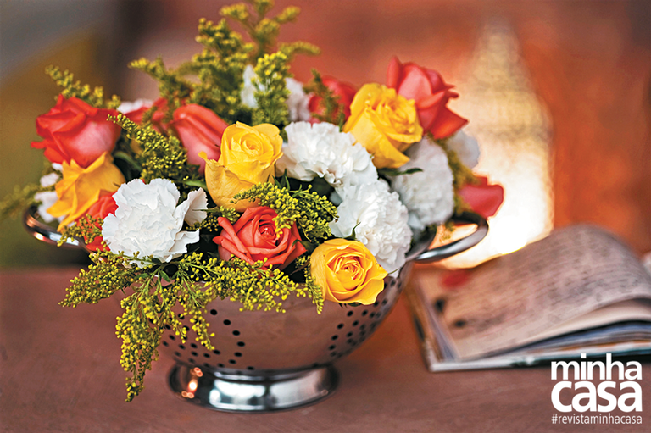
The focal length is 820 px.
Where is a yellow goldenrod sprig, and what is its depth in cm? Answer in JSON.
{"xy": [80, 89], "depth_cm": 57.0}
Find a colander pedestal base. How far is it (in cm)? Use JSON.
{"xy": [252, 389], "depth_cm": 57.0}
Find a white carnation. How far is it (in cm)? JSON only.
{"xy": [153, 219], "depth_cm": 47.1}
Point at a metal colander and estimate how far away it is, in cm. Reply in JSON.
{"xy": [277, 340], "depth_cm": 53.0}
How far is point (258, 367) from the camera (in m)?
0.55
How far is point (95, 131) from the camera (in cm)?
52.9
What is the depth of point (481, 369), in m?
0.64
